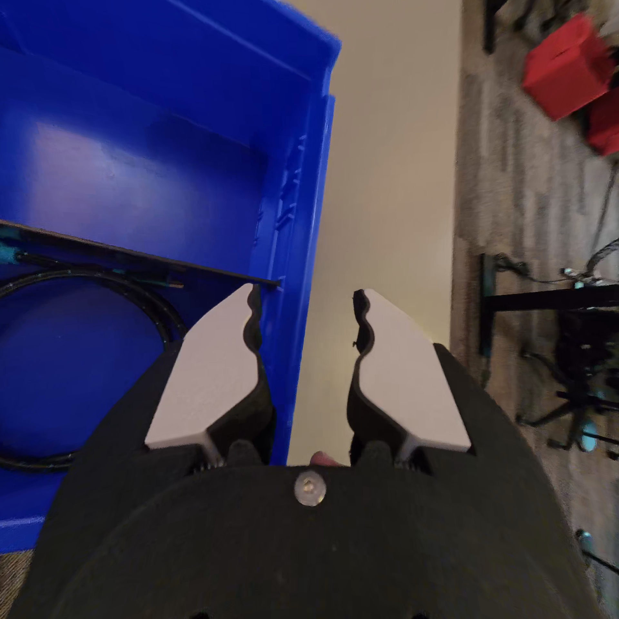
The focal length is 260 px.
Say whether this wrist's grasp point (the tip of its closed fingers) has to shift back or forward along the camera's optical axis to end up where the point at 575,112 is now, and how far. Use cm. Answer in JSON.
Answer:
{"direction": "forward", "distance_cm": 189.6}

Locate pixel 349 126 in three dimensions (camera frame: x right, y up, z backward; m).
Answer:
(0.043, 0.196, -0.279)

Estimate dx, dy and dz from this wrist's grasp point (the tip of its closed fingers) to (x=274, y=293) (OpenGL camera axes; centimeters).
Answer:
(-2.2, 0.0, -2.1)

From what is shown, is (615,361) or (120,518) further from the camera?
(615,361)

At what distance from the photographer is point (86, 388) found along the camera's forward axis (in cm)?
17.6

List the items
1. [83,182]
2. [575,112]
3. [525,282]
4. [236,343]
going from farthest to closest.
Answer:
[575,112] > [525,282] > [83,182] > [236,343]

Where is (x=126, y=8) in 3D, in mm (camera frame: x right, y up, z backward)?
(-102, 167, -144)

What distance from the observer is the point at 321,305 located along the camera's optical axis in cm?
25.5

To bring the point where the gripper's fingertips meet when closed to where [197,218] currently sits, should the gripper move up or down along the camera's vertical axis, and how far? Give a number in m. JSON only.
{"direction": "up", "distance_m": 0.064}

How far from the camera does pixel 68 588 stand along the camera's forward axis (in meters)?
0.04

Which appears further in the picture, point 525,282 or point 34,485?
point 525,282

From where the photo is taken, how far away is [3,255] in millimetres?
150

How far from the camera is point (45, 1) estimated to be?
0.14 meters

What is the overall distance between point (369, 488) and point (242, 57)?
22.9 centimetres

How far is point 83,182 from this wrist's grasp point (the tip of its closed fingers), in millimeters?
180

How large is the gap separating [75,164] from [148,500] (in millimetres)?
229

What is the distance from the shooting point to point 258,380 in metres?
0.07

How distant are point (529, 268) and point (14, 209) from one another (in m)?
2.18

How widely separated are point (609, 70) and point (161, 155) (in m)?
2.83

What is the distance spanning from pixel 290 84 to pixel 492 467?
227 mm

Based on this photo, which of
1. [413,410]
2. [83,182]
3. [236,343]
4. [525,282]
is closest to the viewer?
[413,410]

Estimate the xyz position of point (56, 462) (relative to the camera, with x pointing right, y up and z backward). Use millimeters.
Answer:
(-154, -93, -158)

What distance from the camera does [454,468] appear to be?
0.06 m

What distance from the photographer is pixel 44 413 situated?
166 mm

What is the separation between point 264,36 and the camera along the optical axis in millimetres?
151

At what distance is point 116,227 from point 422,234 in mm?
306

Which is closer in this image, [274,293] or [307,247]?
[307,247]
